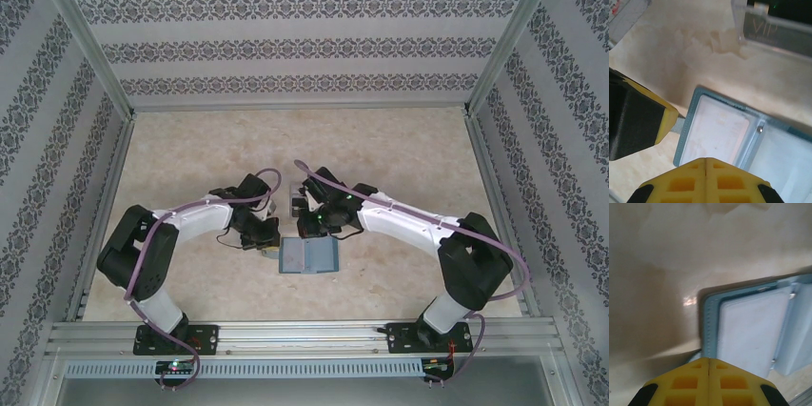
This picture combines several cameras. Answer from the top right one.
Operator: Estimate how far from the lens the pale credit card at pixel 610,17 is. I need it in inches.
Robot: 3.6 inches
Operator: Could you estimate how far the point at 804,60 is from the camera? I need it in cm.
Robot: 14.2 centimeters
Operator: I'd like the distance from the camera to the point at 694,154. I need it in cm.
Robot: 18.8 centimeters
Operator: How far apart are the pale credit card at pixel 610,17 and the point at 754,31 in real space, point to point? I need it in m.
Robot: 0.117 meters
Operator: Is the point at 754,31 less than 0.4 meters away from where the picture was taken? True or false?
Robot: true
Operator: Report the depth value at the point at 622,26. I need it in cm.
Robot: 9.6 centimeters
